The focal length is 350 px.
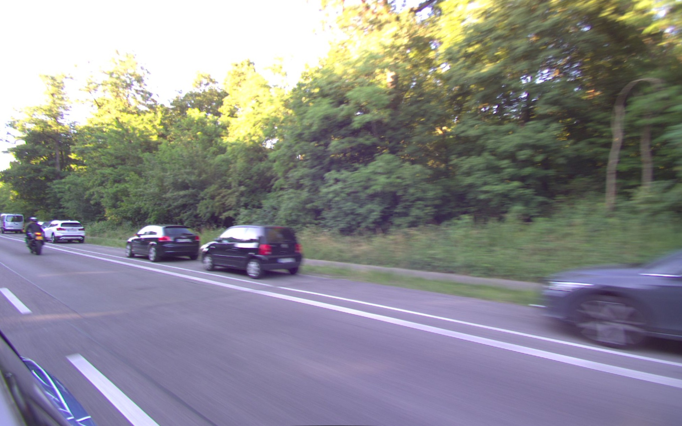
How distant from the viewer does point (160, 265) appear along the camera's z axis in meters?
13.1

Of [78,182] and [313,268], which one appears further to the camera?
[78,182]

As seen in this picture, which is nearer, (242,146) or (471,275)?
(471,275)

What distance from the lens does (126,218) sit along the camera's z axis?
1261 inches

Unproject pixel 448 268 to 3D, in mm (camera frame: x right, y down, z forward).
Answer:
(3684, 1793, 11553)

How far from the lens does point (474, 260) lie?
11030 mm

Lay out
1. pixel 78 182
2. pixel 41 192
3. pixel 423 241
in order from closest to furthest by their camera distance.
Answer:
1. pixel 423 241
2. pixel 78 182
3. pixel 41 192

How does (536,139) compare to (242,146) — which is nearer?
(536,139)

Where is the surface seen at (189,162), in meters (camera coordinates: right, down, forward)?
(-10.35, -3.39, 25.18)

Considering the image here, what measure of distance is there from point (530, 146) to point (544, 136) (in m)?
0.65

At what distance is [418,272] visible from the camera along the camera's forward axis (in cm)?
1175

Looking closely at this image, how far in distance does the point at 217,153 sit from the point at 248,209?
956cm

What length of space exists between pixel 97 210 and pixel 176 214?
68.7ft

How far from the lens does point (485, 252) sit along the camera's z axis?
11.5 metres

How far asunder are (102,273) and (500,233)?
13090mm

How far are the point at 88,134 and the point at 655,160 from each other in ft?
174

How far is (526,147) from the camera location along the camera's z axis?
15.4 meters

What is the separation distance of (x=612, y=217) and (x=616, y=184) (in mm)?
4057

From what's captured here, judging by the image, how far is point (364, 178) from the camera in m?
16.6

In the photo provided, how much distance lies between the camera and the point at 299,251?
10.3 metres

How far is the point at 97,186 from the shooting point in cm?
4059

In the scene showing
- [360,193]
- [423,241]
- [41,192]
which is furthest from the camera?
[41,192]

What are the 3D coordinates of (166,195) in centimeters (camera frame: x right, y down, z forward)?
(-1394, -131, 2922)
